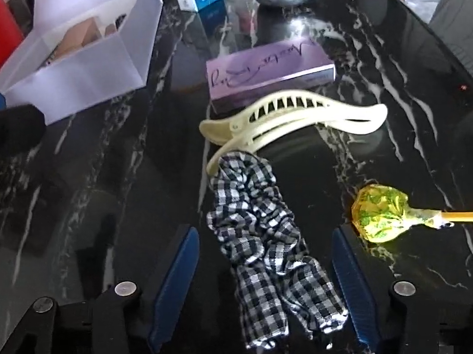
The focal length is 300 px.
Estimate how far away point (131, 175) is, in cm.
18.8
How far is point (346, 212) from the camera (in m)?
0.148
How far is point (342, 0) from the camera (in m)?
0.304
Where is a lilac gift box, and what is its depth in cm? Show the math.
Pixel: (240, 78)
Edge pixels: (209, 87), (326, 55)
Size in pixels = √((326 − 209)² + (87 − 55)²) = 121 px
Actual size ≈ 8.8 cm
Depth = focal length × actual size / size in pixels = 300 × 8.8 / 121 = 21.8 cm
